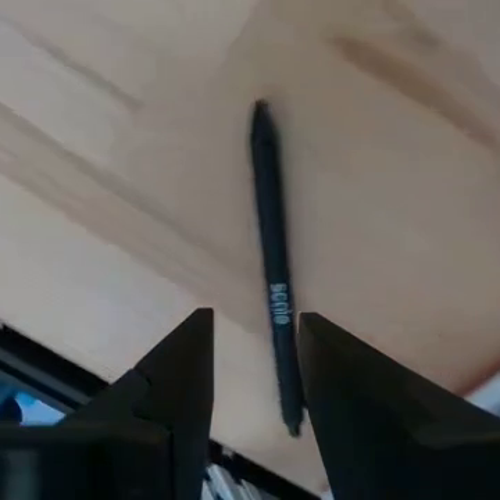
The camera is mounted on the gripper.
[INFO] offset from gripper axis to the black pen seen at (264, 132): right: 0.4 centimetres and up: 4.0 centimetres
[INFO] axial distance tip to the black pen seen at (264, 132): 5.5 centimetres
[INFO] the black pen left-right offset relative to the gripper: right: 0.4 centimetres
